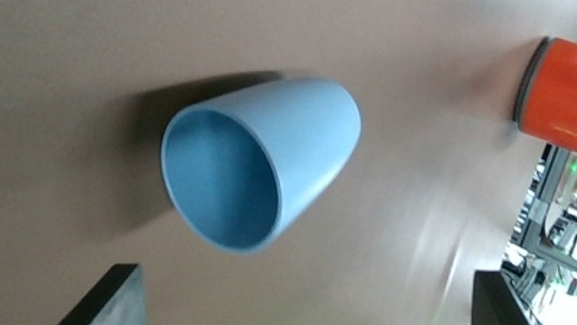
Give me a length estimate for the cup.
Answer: 11.0 cm
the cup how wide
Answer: 7.2 cm
